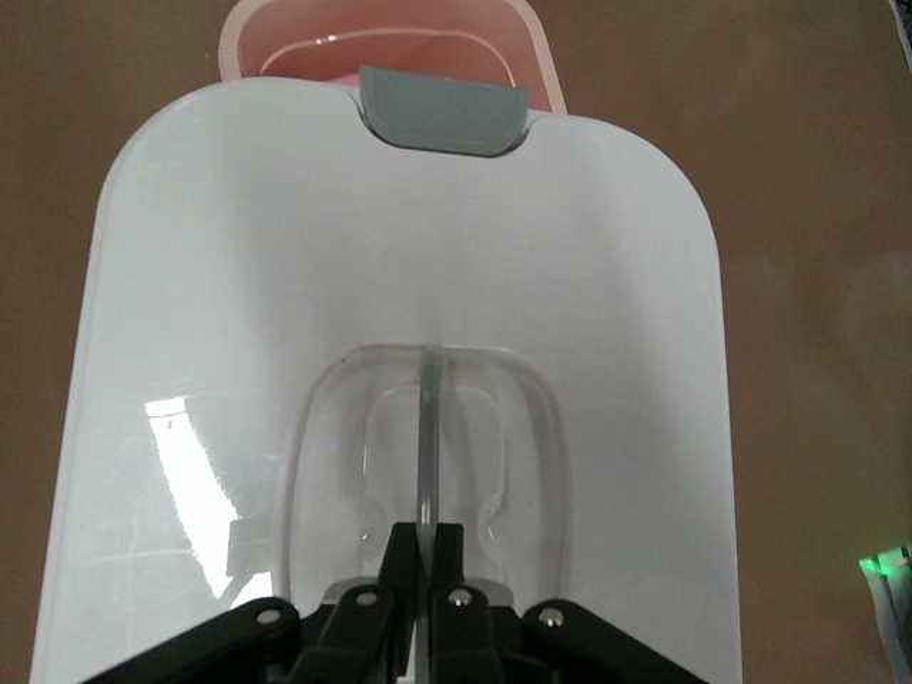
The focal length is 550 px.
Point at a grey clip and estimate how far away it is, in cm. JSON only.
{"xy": [443, 113], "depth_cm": 20.6}
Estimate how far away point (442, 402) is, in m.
0.198
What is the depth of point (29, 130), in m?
0.453
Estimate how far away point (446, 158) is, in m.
0.209
